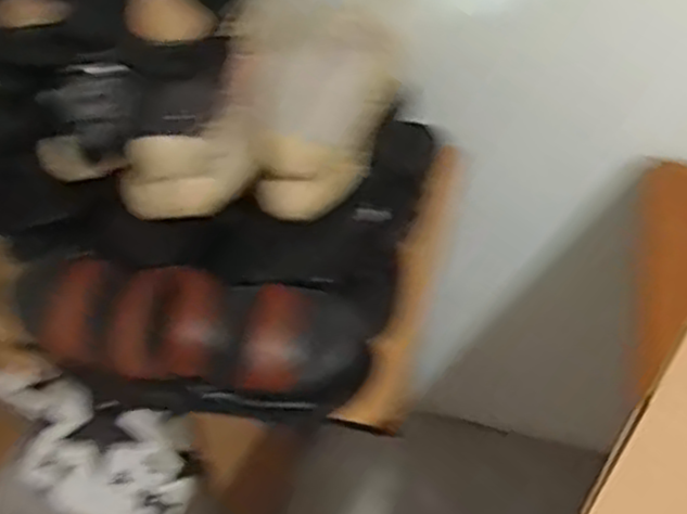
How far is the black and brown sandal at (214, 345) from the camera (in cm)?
78.4
